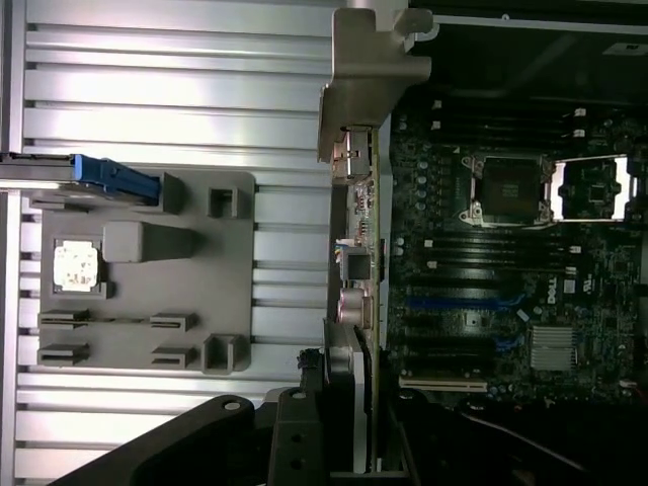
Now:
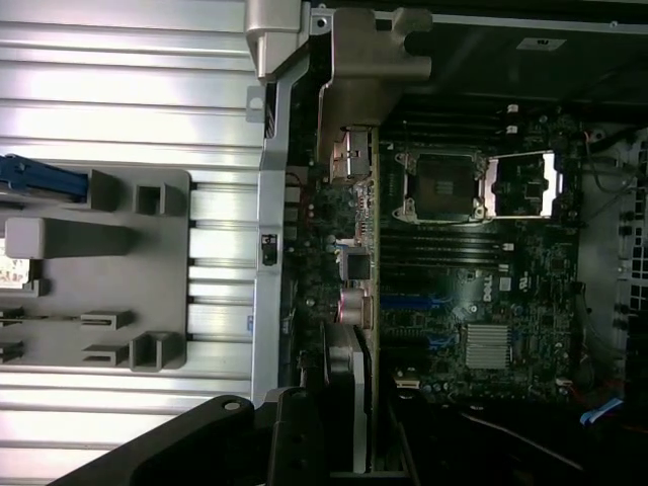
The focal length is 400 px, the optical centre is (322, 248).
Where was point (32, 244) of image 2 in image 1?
[130, 248]
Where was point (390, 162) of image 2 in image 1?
[456, 166]
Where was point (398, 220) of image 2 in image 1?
[464, 223]
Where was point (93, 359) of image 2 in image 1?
[162, 362]
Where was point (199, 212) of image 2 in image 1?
[264, 214]
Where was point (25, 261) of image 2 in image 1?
[94, 264]
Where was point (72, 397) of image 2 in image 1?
[136, 399]
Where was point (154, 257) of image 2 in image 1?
[219, 260]
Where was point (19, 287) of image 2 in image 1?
[87, 289]
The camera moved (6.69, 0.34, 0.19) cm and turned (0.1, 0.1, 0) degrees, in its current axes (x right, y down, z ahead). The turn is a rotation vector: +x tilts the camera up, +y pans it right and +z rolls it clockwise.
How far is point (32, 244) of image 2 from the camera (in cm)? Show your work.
Same point in image 1: (130, 248)
Lens distortion: small
With the camera's turn undone = (130, 248) rotated by (-0.1, -0.1, 0) degrees = (129, 249)
Disparity in x = 129 - 32 = 97 px
Pixels from centre = 129 - 322 = -193 px
Depth = (focal length * move right - pixels from centre * move ahead) / disparity = (400 * 6.69 - (-193) * 0.19) / 97 = (2676 - (-36.67)) / 97 = 2712.67 / 97 = 28.0 cm
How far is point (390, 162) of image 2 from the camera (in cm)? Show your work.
Same point in image 1: (456, 166)
Lens distortion: small
With the camera's turn undone = (456, 166) rotated by (-0.1, -0.1, 0) degrees = (455, 167)
Disparity in x = 455 - 390 = 65 px
Pixels from centre = 455 - 322 = 133 px
Depth = (focal length * move right - pixels from centre * move ahead) / disparity = (400 * 6.69 - 133 * 0.19) / 65 = (2676 - 25.27) / 65 = 2650.73 / 65 = 40.8 cm
